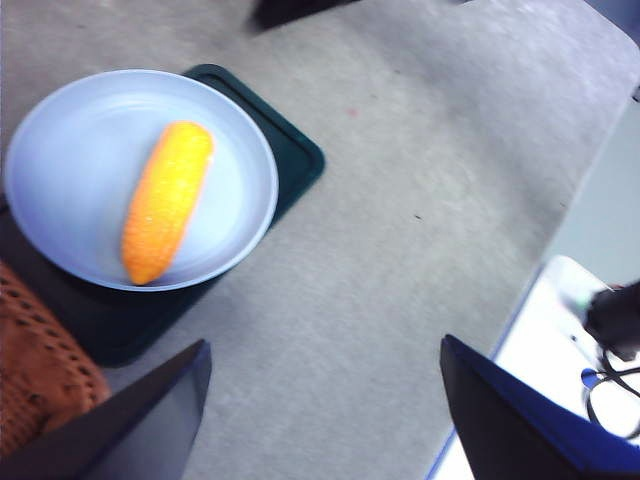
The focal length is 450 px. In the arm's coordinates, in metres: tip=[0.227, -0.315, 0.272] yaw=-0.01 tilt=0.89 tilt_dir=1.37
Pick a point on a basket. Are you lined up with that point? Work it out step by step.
Basket: pixel (36, 375)
Where the gripper would land, going straight down: (254, 442)
Gap right in the picture ≈ -0.143 m
Gap up in the picture ≈ 0.034 m
Picture right, in the arm's axes = (cos(yaw), sin(yaw)) = (cos(-0.01), sin(-0.01)) = (1.000, -0.010)
Picture up, in the arm's axes = (-sin(yaw), cos(yaw)) = (0.010, 1.000)
Move = gap right × picture right + gap up × picture up = -0.143 × (1.000, -0.010) + 0.034 × (0.010, 1.000) = (-0.143, 0.035) m
Goal = tip + move = (0.227, -0.315) + (-0.143, 0.035) = (0.084, -0.280) m
Length of the move = √((-0.143)² + 0.035²) = 0.147 m
Lined up (within 0.02 m)? 0.147 ≥ 0.02, so no
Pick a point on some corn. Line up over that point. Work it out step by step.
Corn: pixel (167, 200)
Where the gripper would land, going straight down: (254, 442)
Gap right in the picture ≈ -0.084 m
Gap up in the picture ≈ 0.165 m
Picture right, in the arm's axes = (cos(yaw), sin(yaw)) = (cos(-0.01), sin(-0.01)) = (1.000, -0.010)
Picture up, in the arm's axes = (-sin(yaw), cos(yaw)) = (0.010, 1.000)
Move = gap right × picture right + gap up × picture up = -0.084 × (1.000, -0.010) + 0.165 × (0.010, 1.000) = (-0.082, 0.166) m
Goal = tip + move = (0.227, -0.315) + (-0.082, 0.166) = (0.145, -0.149) m
Length of the move = √((-0.082)² + 0.166²) = 0.185 m
Lined up before moving (within 0.02 m)? 0.185 ≥ 0.02, so no
